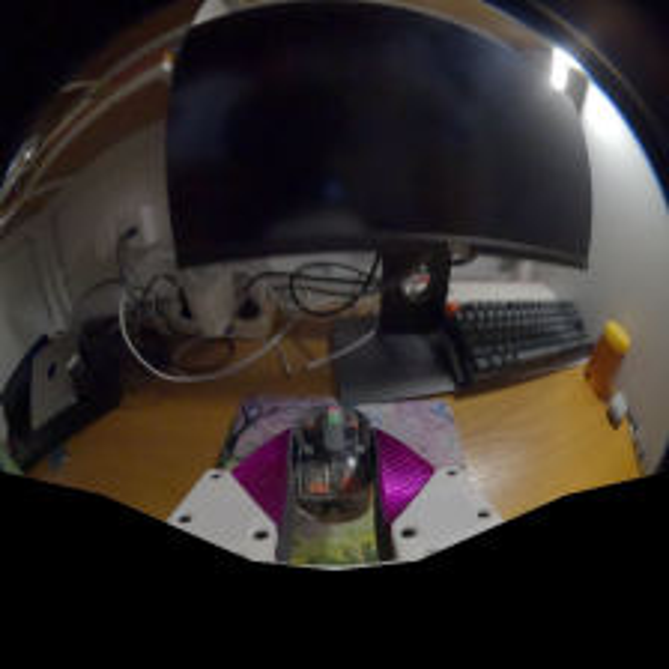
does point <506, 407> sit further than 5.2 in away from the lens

yes

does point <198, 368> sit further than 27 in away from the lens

no

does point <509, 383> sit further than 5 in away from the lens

yes

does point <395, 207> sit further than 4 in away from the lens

yes

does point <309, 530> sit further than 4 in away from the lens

yes

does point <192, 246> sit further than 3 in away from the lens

yes

